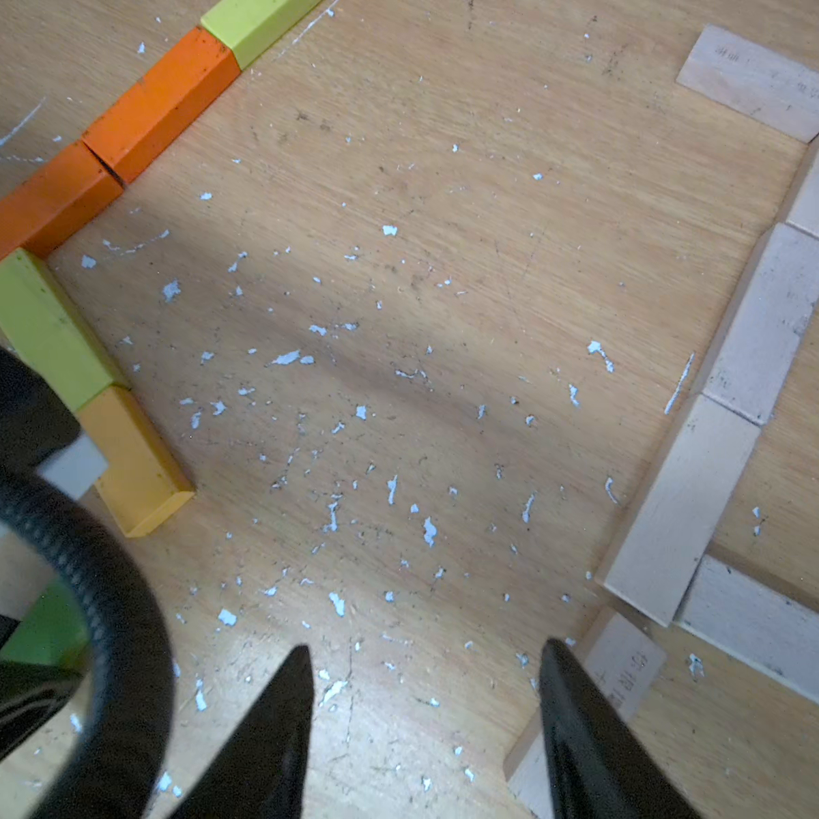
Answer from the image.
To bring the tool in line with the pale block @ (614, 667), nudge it right.
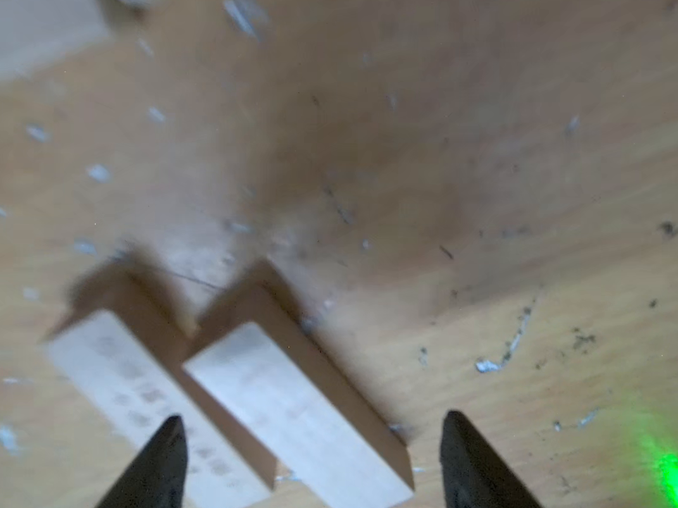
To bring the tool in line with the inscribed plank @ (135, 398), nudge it left.
